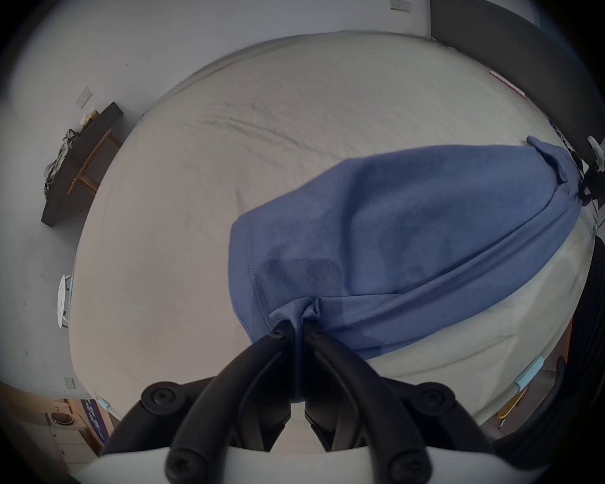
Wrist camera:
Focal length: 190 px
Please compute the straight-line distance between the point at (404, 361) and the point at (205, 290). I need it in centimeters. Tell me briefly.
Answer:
Approximately 17.5 centimeters.
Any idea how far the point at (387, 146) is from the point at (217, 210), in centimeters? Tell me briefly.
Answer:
roughly 19.8 centimeters
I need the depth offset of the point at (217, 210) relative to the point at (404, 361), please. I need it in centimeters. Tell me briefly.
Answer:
Around 8.0 centimeters, I think.
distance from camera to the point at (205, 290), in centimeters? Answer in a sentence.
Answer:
I'd say 15.2 centimeters.
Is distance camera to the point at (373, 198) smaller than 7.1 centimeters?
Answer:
No.
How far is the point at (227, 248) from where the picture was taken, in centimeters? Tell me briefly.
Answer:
16.3 centimeters.
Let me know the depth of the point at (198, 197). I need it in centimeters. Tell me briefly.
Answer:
Approximately 20.0 centimeters.
